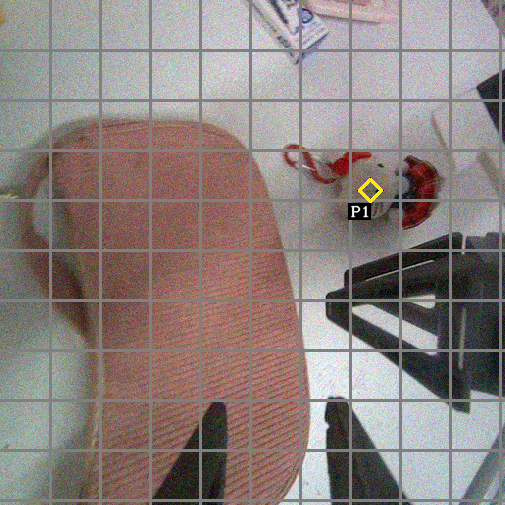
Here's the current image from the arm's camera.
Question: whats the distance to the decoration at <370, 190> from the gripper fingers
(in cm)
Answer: 20.7 cm.

